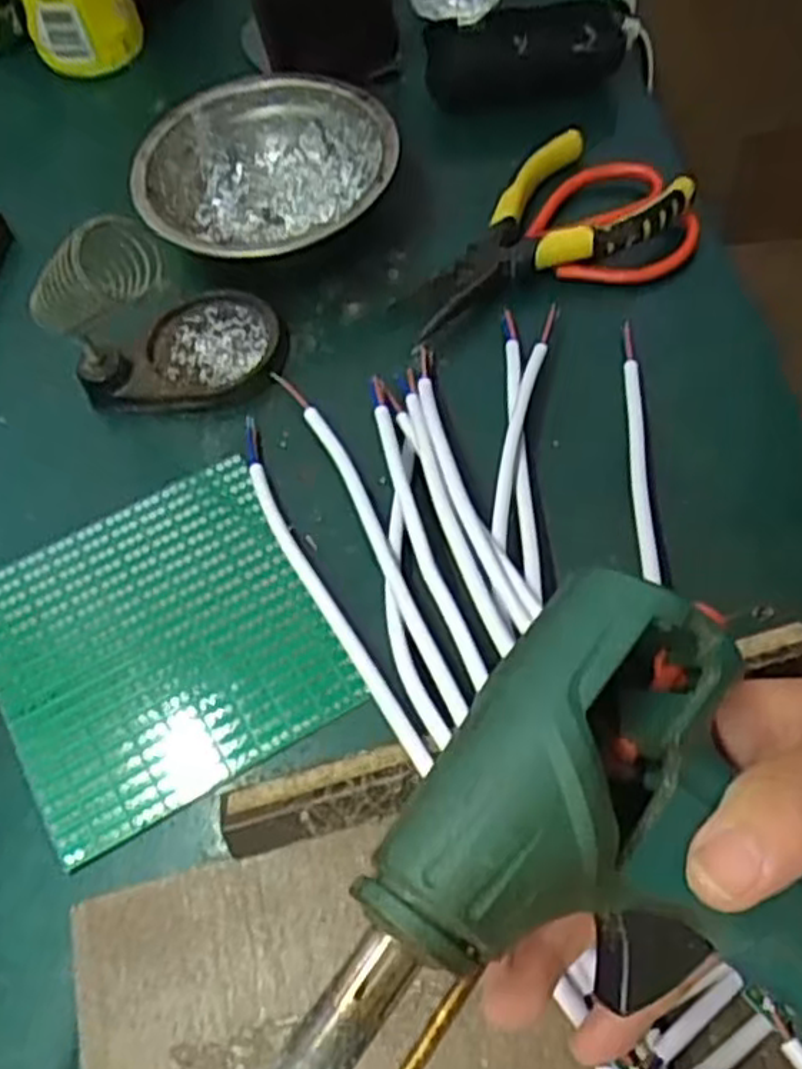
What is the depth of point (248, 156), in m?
0.431
